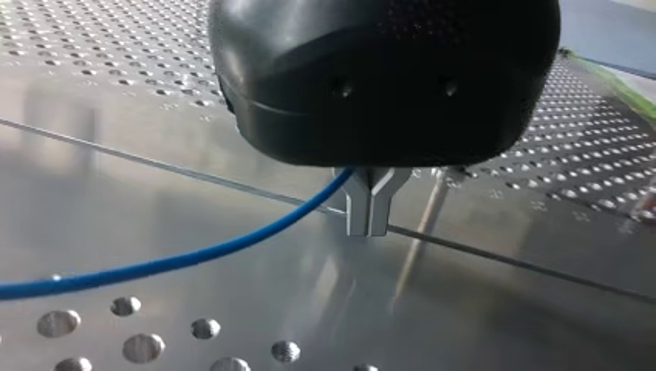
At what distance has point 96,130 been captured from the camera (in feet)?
0.616

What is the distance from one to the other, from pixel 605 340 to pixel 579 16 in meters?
1.050

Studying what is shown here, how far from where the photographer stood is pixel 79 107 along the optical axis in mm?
202

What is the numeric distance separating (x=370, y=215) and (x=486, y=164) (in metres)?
0.121

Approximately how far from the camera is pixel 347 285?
0.139m

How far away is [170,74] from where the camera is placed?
0.264m

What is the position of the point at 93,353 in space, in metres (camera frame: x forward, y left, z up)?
(0.100, 0.051, -0.033)

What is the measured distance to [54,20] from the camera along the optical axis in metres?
0.306

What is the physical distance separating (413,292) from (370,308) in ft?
0.057

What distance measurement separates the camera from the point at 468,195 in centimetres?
21.1

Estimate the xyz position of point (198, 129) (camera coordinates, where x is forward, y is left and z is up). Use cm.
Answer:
(21.0, 6.0, 3.2)

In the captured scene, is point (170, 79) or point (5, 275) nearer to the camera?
point (5, 275)

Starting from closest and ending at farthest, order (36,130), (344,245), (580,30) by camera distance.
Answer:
(344,245), (36,130), (580,30)

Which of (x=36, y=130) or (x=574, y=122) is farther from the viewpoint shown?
(x=574, y=122)

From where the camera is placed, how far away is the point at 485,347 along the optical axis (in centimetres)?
12.9

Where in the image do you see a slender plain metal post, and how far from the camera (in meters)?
(429, 212), 0.189 meters

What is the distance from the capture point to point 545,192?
23.4 cm

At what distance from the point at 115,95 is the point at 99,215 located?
0.339ft
